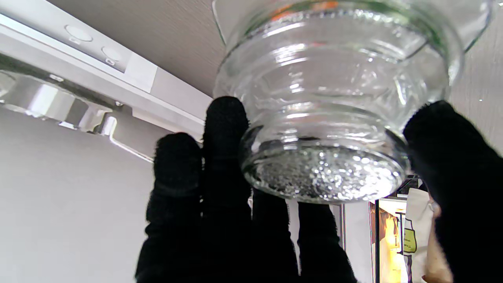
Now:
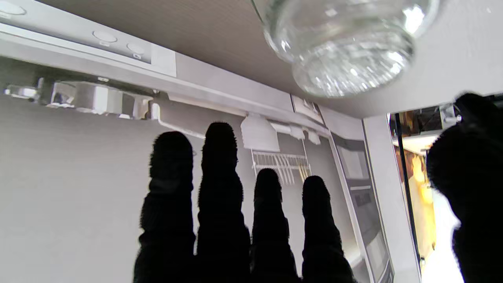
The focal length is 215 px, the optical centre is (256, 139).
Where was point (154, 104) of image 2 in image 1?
[110, 118]
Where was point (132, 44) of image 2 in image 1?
[108, 48]
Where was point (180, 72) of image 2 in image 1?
[157, 89]
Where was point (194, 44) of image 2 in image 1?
[178, 64]
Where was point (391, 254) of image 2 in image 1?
out of view
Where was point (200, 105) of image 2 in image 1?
[169, 128]
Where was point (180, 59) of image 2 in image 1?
[160, 75]
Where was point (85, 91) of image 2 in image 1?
[26, 87]
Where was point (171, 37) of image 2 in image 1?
[154, 52]
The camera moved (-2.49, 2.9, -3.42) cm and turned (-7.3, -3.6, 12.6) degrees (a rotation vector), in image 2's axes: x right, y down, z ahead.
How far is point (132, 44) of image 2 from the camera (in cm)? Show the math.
In image 1: (108, 48)
Lens distortion: small
Without the rotation = (108, 48) rotated by (7.3, 3.6, -12.6) degrees = (101, 53)
Shift in x = 101 - 132 = -31 px
Pixels from centre = 101 - 256 = -155 px
Depth = (focal length · move right - pixels from centre · move ahead) / shift = (215 · (-2.49) - (-155) · (-3.42)) / (-31) = (-535.35 - 530.1) / (-31) = -1065.45 / (-31) = 34.4 cm
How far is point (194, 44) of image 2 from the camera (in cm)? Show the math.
In image 1: (178, 64)
Lens distortion: small
Without the rotation = (178, 64) rotated by (7.3, 3.6, -12.6) degrees = (172, 52)
Shift in x = 172 - 194 = -22 px
Pixels from centre = 172 - 256 = -84 px
Depth = (focal length · move right - pixels from centre · move ahead) / shift = (215 · (-2.49) - (-84) · (-3.42)) / (-22) = (-535.35 - 287.28) / (-22) = -822.63 / (-22) = 37.4 cm
